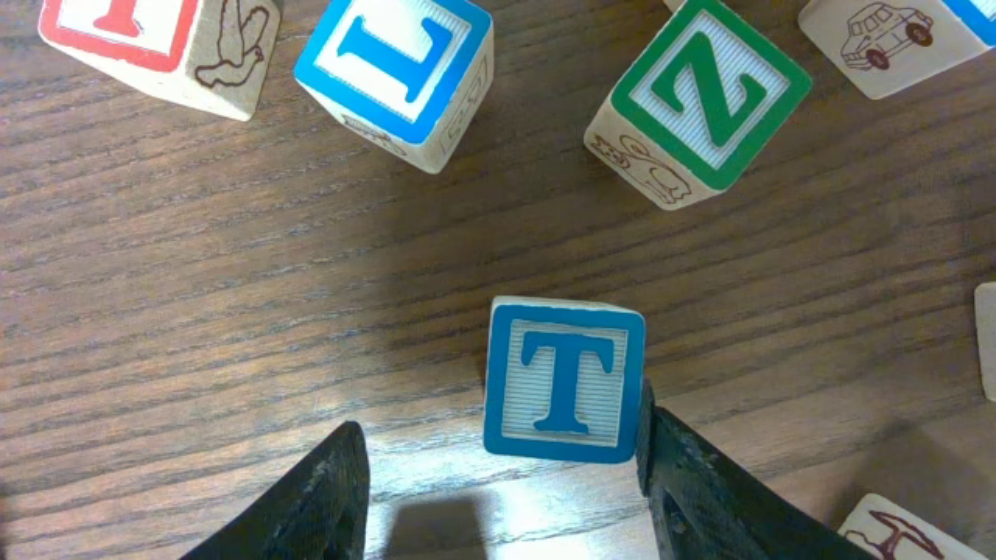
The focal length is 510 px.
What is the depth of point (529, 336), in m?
0.097
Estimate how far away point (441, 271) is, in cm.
12.8
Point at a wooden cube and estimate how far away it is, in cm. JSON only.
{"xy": [894, 41], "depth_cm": 11.0}
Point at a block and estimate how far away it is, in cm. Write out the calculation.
Pixel: (710, 91)
Edge pixels: (637, 61), (754, 156)
Size in the image = √((754 - 637)² + (156 - 61)²) = 151 px
Physical size ≈ 2.9 cm
Depth = focal length × physical size / size in the image = 510 × 2.9 / 151 = 9.8 cm
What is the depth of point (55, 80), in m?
0.127
